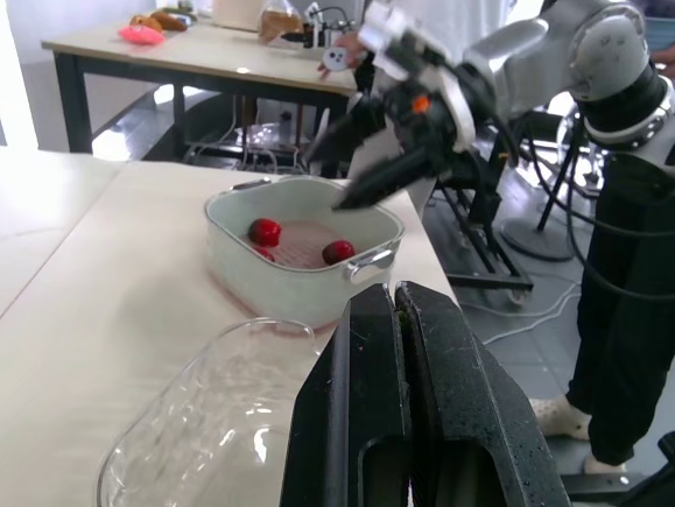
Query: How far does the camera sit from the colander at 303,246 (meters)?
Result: 0.469 meters.
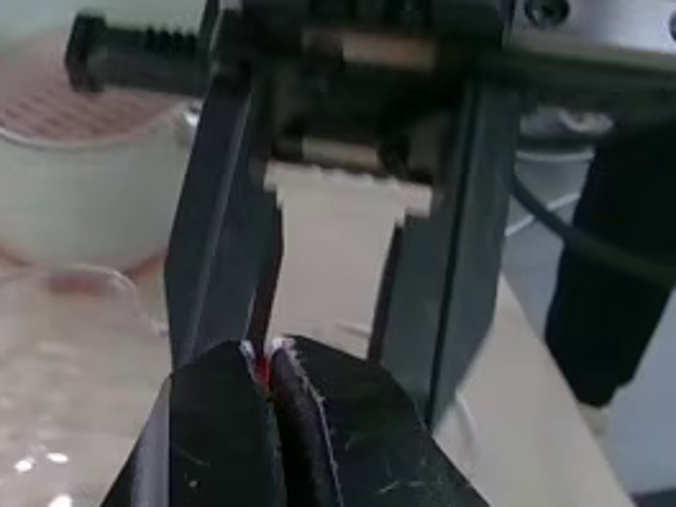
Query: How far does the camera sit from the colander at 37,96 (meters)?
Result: 0.431 meters.
